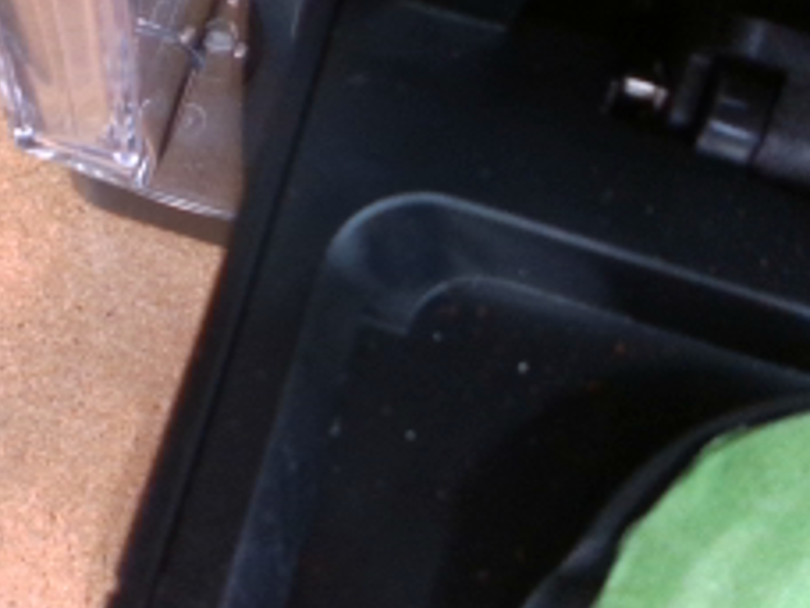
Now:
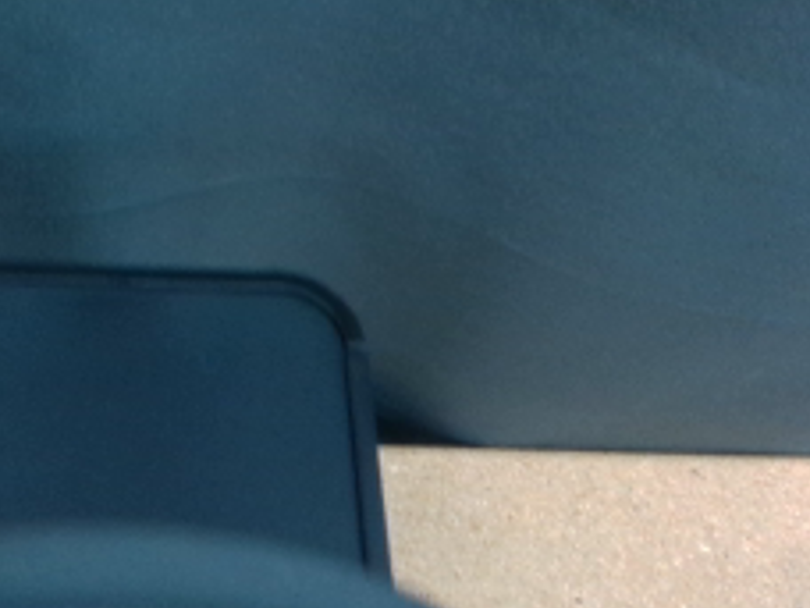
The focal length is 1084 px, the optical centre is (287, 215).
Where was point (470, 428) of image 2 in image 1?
out of view
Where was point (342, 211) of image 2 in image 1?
out of view
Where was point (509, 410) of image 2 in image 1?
out of view
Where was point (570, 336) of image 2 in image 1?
out of view
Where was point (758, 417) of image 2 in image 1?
out of view
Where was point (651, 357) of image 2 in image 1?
out of view
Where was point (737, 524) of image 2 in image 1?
out of view
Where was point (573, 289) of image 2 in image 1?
out of view
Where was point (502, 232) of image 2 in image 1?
out of view
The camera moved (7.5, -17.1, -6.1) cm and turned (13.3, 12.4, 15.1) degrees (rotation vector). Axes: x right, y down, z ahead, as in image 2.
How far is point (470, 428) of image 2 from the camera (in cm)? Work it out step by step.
Match in image 1: out of view, so can't triangulate
Depth by eye ≈ 55.7 cm
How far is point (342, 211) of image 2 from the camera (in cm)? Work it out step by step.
Match in image 1: out of view, so can't triangulate
Depth by eye ≈ 42.3 cm
